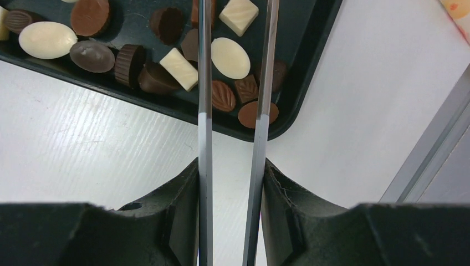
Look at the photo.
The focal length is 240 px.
How far must the fingertips go to be at the brown chocolate at pixel (90, 14)? Round it. Reply in plain English.
Distance from the fingertips to the brown chocolate at pixel (90, 14): 16cm.
In this wrist-cam shot, is the black tray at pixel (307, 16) on the left or the right side of the fingers? Use a full sentence.
With respect to the fingers, the black tray is located on the right.
Tell me how much farther the gripper must advance to line up with the black tray. Round it. Use a full sentence.
The forward offset of the black tray from the gripper's fingertips along the tool axis is 14cm.
